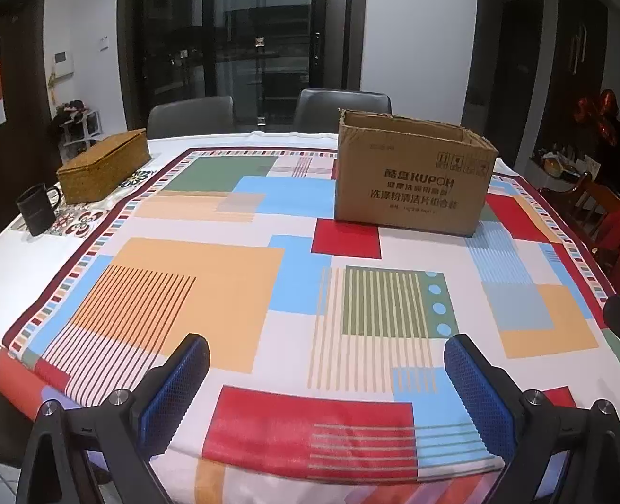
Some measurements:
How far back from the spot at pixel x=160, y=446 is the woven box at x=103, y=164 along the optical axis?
18.4 inches.

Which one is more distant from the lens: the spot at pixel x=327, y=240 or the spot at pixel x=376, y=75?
The spot at pixel x=376, y=75.

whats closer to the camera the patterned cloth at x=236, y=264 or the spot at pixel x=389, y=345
The spot at pixel x=389, y=345.

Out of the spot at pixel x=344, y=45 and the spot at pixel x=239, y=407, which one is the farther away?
The spot at pixel x=344, y=45.

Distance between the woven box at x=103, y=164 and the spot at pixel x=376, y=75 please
52.8 inches.

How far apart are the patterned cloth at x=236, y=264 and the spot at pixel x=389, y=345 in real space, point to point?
8.6 inches.

